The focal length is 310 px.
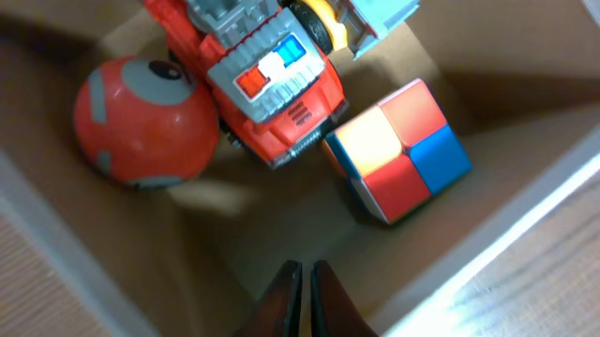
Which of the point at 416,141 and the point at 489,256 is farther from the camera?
the point at 416,141

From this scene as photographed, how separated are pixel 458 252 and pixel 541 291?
0.521 feet

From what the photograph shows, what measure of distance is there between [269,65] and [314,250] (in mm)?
116

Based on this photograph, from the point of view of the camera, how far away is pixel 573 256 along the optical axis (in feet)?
0.67

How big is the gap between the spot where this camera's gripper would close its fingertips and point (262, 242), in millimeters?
93

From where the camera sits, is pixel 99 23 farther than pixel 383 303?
Yes

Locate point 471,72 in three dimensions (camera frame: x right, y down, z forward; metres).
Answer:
(0.094, -0.054, 0.168)

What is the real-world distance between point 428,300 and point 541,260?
6.39 inches

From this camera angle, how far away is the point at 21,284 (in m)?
0.18

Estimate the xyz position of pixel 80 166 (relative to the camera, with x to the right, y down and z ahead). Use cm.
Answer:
(-9.0, -0.1, 12.2)

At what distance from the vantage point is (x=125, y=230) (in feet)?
0.39

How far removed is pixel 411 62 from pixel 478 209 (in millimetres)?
111

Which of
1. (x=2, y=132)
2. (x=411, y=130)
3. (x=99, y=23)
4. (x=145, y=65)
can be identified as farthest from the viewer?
(x=99, y=23)

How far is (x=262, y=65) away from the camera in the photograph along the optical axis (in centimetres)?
11.3

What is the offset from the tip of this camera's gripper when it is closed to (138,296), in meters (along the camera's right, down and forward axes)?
(-0.053, 0.008, 0.004)

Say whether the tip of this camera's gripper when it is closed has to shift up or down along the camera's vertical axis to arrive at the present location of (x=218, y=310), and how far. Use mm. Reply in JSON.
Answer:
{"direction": "down", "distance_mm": 31}

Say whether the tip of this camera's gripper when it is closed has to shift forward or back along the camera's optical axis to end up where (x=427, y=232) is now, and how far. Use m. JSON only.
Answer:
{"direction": "forward", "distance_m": 0.029}

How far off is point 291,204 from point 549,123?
0.13 m

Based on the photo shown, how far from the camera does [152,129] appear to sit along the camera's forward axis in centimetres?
11.5

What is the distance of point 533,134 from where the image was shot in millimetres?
133

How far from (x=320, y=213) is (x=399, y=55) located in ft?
0.36

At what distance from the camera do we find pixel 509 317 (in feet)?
0.66

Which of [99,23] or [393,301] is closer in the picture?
[393,301]

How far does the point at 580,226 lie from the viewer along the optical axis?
20.4 cm

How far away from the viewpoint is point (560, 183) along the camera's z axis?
98mm

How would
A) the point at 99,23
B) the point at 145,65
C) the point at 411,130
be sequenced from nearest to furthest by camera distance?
the point at 145,65
the point at 411,130
the point at 99,23

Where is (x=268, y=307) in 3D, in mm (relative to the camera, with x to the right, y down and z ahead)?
(-7, 30, 67)
